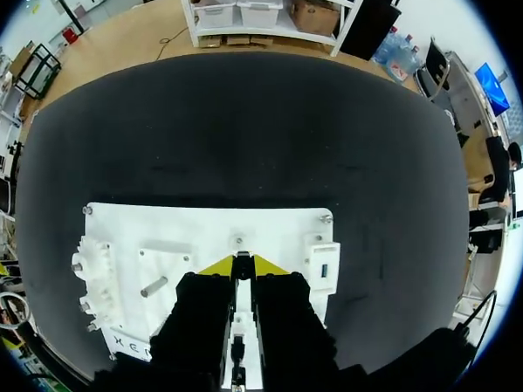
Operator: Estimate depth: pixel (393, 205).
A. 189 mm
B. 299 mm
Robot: A
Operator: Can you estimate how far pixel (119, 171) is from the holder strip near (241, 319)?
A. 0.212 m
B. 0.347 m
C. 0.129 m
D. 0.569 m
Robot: A
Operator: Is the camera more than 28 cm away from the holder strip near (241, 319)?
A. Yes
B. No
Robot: B
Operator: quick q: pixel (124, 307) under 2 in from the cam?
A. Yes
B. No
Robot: B
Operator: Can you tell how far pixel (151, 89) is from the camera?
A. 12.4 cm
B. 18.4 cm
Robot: B
